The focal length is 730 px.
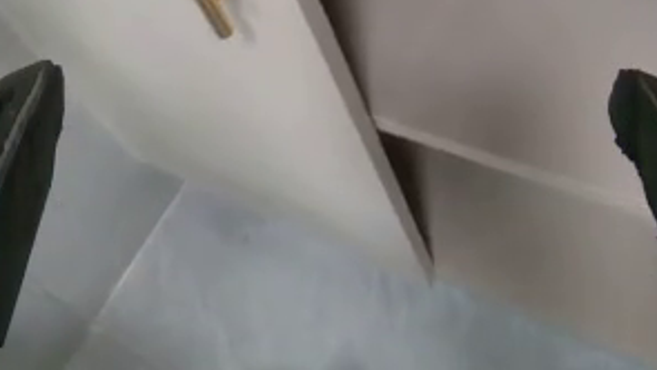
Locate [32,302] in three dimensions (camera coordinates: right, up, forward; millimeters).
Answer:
(-365, -143, 894)

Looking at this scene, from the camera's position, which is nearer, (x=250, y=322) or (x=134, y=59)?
(x=134, y=59)

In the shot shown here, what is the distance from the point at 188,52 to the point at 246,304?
0.48 metres

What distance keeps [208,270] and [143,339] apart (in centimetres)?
12.3

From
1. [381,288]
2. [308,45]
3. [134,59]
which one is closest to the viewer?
[308,45]

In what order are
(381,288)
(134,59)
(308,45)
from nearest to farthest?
(308,45), (134,59), (381,288)

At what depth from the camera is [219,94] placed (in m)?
0.56

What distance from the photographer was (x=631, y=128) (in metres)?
0.12

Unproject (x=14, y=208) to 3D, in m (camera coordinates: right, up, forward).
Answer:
(-0.044, -0.003, 0.099)

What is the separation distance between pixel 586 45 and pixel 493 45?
2.46 inches

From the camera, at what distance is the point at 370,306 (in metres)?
0.88

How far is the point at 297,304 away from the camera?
0.91 m

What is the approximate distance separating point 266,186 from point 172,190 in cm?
30.9

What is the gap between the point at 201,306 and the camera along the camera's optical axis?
953 millimetres

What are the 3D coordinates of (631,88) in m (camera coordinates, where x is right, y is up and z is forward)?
(0.048, 0.016, 0.117)

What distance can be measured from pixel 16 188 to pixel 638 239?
0.67 m

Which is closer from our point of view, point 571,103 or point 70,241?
point 571,103

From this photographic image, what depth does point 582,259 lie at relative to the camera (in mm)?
691

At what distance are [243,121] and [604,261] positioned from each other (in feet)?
1.16

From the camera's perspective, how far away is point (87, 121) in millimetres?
860

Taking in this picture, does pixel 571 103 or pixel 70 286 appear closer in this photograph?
pixel 571 103

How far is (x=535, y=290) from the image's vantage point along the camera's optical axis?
69.5 cm

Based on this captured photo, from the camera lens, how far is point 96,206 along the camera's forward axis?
3.023ft
